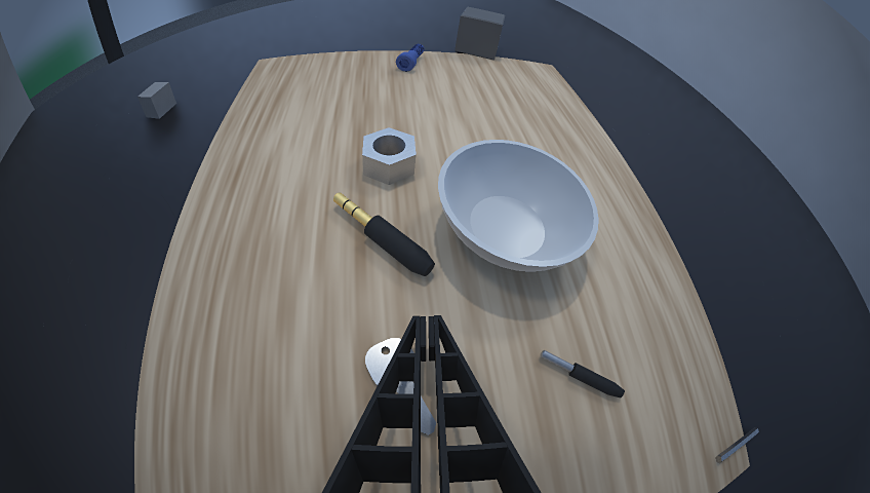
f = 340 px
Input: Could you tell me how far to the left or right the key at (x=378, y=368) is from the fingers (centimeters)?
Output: Best guess: 2.2cm to the left.
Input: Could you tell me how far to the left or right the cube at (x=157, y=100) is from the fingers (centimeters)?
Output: Best guess: 25.0cm to the left.
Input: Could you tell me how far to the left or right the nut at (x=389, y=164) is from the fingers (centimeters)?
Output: Best guess: 2.1cm to the left.
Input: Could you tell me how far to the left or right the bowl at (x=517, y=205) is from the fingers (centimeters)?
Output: Best guess: 5.6cm to the right.
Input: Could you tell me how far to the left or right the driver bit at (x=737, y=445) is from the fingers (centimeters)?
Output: Best guess: 18.2cm to the right.
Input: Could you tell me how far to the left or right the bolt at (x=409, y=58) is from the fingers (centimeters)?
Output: Best guess: 1.4cm to the left.
